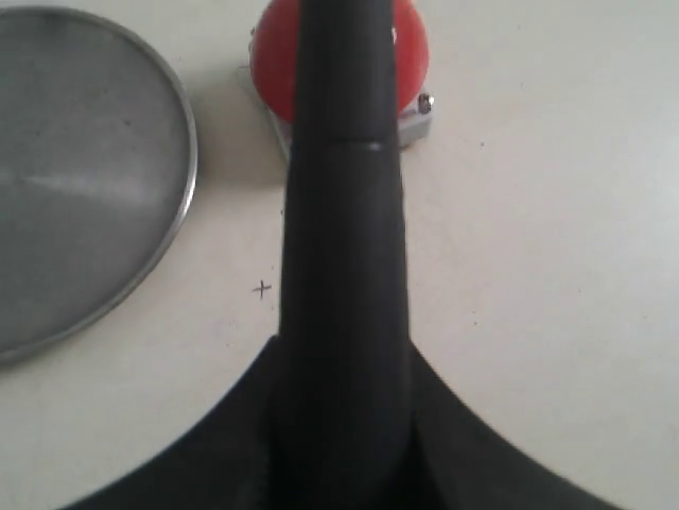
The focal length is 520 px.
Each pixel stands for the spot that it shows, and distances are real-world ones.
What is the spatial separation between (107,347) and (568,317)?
0.23 m

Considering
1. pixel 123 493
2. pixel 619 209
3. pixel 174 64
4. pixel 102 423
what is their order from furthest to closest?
pixel 174 64 → pixel 619 209 → pixel 102 423 → pixel 123 493

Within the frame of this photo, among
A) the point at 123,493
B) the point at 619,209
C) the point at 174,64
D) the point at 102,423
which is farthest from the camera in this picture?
the point at 174,64

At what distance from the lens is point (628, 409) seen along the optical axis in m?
0.26

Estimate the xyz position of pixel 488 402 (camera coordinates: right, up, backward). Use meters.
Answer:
(0.074, -0.084, -0.257)

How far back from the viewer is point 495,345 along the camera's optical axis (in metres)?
0.27

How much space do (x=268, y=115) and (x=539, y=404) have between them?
0.699 ft

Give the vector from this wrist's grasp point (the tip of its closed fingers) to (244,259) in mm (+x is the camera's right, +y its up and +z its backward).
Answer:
(-51, 17, -160)

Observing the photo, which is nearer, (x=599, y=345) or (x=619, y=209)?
(x=599, y=345)

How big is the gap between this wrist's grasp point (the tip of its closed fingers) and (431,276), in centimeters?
16.6

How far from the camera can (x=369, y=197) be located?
0.243 feet

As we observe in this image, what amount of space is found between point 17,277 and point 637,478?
0.32 m

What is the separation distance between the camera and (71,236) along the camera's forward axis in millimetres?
281

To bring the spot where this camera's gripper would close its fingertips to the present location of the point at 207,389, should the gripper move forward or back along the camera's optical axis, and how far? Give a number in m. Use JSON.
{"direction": "forward", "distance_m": 0.138}

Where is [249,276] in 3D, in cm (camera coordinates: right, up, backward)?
(-4.6, -2.4, -27.7)

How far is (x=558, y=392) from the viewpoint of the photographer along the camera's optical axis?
259 mm

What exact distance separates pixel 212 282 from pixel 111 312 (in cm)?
5.2

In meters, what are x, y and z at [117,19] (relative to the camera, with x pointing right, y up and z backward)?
(-0.138, 0.133, -0.331)

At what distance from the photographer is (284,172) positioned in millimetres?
297

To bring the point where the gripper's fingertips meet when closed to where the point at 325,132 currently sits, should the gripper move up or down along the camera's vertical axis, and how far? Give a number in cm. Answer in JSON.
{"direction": "up", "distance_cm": 4.6}

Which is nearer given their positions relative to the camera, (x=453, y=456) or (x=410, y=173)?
(x=453, y=456)

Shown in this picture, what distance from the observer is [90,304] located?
0.854ft

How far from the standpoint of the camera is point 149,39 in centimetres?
32.6

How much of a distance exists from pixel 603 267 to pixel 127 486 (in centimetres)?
27.6

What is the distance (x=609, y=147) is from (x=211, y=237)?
233 millimetres

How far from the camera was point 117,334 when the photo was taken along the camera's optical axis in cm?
26.6

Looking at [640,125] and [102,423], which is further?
[640,125]
